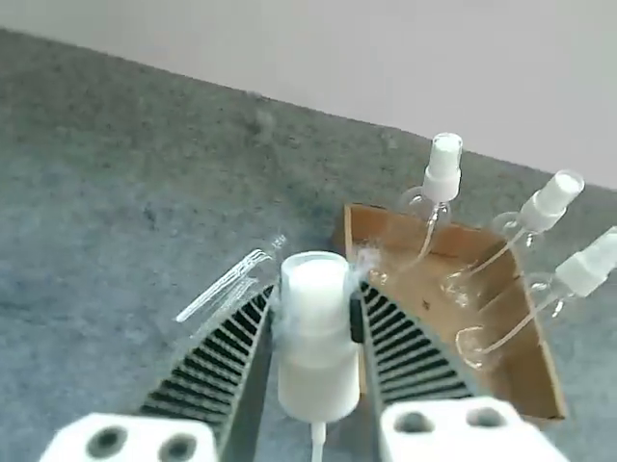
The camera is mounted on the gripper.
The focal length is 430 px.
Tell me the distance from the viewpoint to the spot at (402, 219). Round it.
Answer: 36 centimetres
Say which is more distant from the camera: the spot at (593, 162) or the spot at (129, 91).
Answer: The spot at (593, 162)
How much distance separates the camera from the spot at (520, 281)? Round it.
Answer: 36 centimetres
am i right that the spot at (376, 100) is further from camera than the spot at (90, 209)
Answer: Yes
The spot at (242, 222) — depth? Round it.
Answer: 38 centimetres
